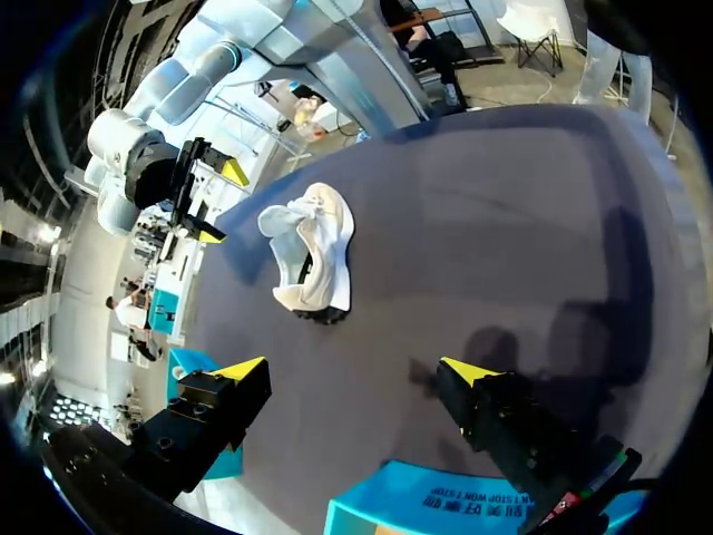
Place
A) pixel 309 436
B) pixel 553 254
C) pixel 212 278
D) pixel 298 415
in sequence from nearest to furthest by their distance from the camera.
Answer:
pixel 553 254, pixel 309 436, pixel 298 415, pixel 212 278

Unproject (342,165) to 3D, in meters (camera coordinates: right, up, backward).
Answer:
(-0.030, 0.266, -0.541)

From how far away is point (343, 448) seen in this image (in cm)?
31.1

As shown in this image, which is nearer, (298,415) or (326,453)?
(326,453)

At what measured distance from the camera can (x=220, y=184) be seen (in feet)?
11.325

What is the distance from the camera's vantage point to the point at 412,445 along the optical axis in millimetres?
258

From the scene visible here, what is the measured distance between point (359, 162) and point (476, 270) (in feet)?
1.207

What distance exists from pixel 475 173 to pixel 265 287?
1.728 feet

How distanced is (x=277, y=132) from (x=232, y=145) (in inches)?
30.38

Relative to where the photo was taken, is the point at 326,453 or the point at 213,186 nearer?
the point at 326,453

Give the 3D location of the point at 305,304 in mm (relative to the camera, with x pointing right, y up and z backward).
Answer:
(-73, -48, -346)

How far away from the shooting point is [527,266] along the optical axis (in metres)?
0.251

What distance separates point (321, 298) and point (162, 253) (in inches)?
250.40

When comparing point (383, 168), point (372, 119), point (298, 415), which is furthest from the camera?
point (372, 119)

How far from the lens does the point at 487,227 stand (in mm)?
300

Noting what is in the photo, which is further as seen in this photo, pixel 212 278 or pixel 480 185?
pixel 212 278

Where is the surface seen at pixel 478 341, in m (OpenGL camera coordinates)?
(0.159, -0.088, -0.263)

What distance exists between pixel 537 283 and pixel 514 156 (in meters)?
0.222

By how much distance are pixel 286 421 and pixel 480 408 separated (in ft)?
1.494

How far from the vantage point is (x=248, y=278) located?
0.633 meters

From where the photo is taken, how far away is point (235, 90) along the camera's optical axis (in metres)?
2.197

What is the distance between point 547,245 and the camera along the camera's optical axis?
23.9 cm

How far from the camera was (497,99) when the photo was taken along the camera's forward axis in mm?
1135
